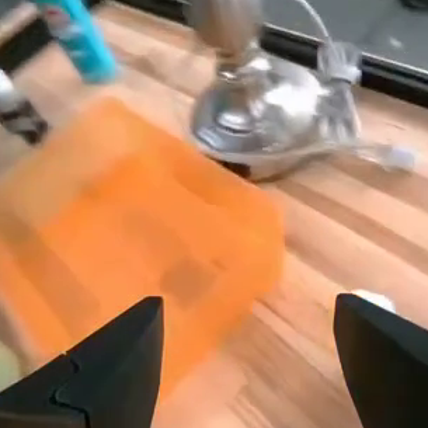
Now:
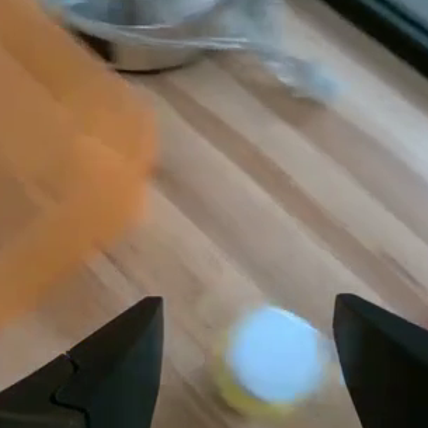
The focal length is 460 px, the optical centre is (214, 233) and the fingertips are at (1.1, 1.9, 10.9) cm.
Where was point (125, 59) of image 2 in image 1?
[255, 173]
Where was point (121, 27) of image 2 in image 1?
[249, 152]
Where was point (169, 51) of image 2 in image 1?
[285, 160]
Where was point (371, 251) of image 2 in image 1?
out of view
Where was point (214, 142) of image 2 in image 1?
[328, 215]
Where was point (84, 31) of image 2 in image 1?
[226, 161]
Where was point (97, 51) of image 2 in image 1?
[236, 172]
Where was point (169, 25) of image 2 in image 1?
[282, 144]
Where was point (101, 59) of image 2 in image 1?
[239, 176]
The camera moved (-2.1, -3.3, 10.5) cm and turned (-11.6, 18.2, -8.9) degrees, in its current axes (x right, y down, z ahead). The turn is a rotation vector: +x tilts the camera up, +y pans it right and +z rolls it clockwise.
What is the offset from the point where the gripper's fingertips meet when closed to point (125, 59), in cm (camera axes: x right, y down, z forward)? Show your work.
In image 1: (255, 173)
Lens distortion: small
Without the rotation = (255, 173) rotated by (11.6, -18.2, 8.9) degrees = (123, 68)
Shift in y = 68 - 59 = 9 px, too small to triangulate
Estimated depth ≈ 27.7 cm
Right of the camera = (x - centre x) * depth / focal length = (125 - 214) * 27.7 / 460 = -5.4 cm
Down from the camera = (y - centre y) * depth / focal length = (59 - 233) * 27.7 / 460 = -10.5 cm
From the fingertips = (right, down, depth) - fingertips = (-5.4, -10.5, 27.7) - (1.1, 1.9, 10.9) = (-6.5, -12.4, 16.8) cm
If I closed now, would that point be between the fingertips? no
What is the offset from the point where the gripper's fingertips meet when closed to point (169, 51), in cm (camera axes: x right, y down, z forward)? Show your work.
In image 1: (285, 160)
Lens distortion: small
Without the rotation = (285, 160) rotated by (11.6, -18.2, 8.9) degrees = (156, 61)
Shift in x = 156 - 169 = -13 px
Pixels from centre = 156 - 214 = -58 px
Depth = (focal length * move right - pixels from centre * move ahead) / shift = (460 * (-2.1) - (-58) * 10.5) / (-13) = (-966 - (-609)) / (-13) = -357 / (-13) = 27.5 cm
Right of the camera ≈ -2.8 cm
Down from the camera ≈ -11.0 cm
From the fingertips = (right, down, depth) - fingertips = (-2.8, -11.0, 27.5) - (1.1, 1.9, 10.9) = (-3.9, -12.9, 16.6) cm
If I closed now, would that point be between the fingertips? no
